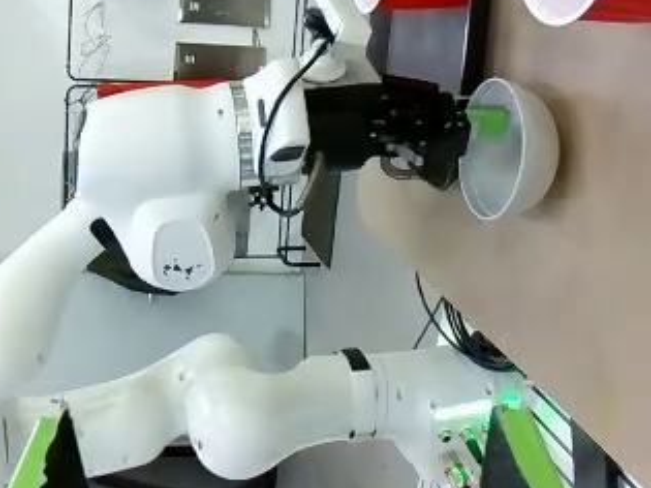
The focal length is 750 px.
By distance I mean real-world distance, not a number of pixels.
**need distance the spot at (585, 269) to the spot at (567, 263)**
3.0 centimetres

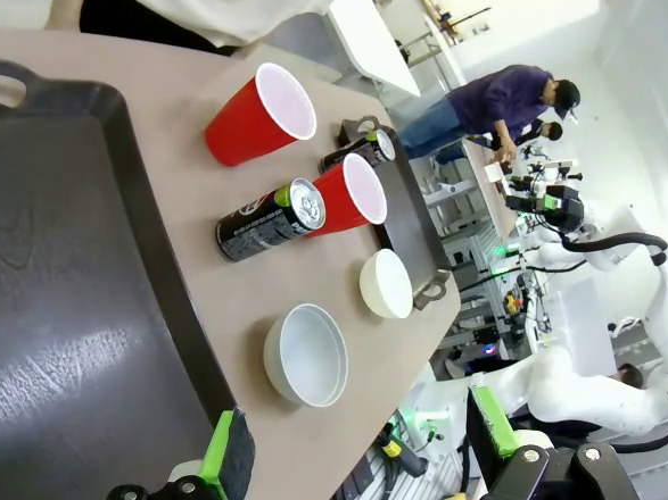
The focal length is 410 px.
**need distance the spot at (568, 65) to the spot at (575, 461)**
550.5 centimetres

